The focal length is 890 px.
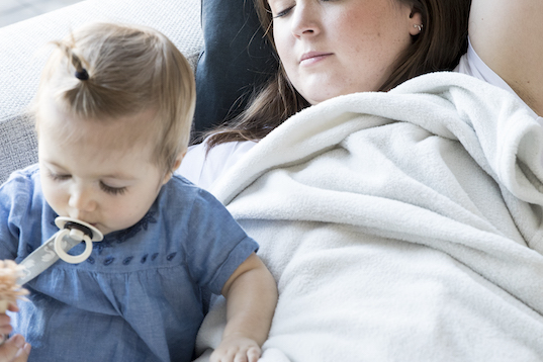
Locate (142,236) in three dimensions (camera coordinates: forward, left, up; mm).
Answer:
(1032, 149, -63)

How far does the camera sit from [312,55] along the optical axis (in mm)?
1277

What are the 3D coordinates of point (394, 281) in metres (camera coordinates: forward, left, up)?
(1.03, -0.14, -0.11)

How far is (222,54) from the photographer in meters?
1.41

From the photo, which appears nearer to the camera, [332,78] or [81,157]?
[81,157]

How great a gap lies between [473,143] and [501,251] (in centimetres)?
17

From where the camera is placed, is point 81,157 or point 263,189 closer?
point 81,157

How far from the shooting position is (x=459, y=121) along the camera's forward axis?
1.12m

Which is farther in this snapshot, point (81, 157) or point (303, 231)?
point (303, 231)

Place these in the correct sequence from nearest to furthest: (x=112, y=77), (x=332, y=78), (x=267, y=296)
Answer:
1. (x=112, y=77)
2. (x=267, y=296)
3. (x=332, y=78)

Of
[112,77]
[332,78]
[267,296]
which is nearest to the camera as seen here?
[112,77]

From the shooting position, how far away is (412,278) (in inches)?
40.1

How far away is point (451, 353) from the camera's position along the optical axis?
95cm

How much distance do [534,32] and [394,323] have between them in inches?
18.6

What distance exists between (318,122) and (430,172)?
17 cm

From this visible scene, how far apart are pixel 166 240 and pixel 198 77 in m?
0.44

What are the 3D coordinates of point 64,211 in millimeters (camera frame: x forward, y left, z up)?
(963, 224, -33)

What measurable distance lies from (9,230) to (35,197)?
0.16 feet

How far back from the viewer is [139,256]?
1.03 m

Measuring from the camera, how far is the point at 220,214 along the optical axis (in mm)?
1080

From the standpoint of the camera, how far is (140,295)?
3.41 feet

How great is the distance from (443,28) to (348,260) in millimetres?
455

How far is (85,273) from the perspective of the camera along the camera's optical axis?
1.03 metres
